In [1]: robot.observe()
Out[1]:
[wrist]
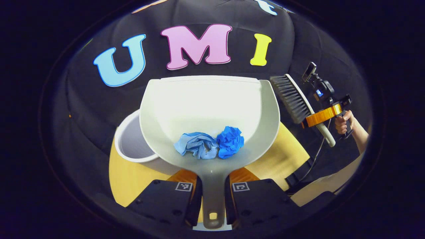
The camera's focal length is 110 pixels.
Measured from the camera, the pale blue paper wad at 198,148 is 133 mm away.
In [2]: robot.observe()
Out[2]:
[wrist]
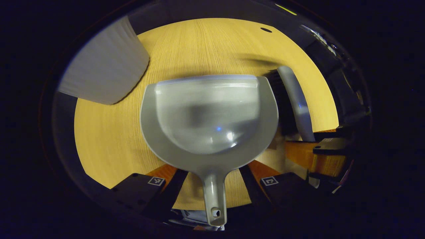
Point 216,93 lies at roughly 147 mm from the camera.
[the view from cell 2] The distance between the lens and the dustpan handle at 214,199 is 90 mm.
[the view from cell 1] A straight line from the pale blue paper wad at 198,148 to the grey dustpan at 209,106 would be 68 mm long.
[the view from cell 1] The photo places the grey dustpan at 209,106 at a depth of 150 mm.
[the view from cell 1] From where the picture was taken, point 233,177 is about 92 mm away.
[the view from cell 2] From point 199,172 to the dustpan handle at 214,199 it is 43 mm.
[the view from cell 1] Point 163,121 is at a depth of 145 mm.
